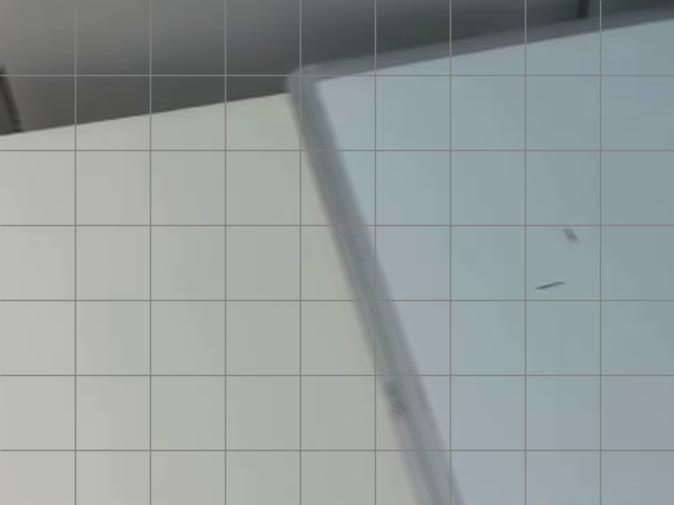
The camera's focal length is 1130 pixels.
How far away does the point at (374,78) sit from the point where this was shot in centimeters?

74.0

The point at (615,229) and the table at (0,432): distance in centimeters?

33.9

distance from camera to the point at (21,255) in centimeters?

63.7

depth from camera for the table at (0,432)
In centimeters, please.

54.0

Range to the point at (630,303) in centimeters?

57.8

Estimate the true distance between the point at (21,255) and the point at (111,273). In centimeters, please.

5.6

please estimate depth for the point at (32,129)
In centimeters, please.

78.7

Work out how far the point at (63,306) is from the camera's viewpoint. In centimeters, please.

60.4

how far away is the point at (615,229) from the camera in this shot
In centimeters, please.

62.1

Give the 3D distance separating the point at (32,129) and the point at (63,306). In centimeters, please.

22.4

